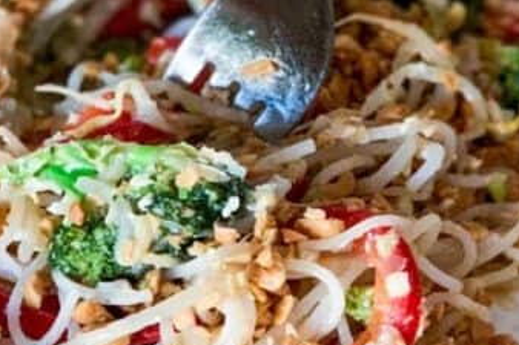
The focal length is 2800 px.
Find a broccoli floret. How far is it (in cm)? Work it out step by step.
Position in the image: (115, 163)
Edge pixels: (3, 166), (235, 163)
Apparent span = √((235 - 3)² + (166 - 163)²) = 232 px
True span ≈ 4.5 cm
Distance = focal length × true span / apparent span = 2800 × 4.5 / 232 = 54.3 cm
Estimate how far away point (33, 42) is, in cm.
61.0
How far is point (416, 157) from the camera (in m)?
0.57
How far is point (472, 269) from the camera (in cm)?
56.3
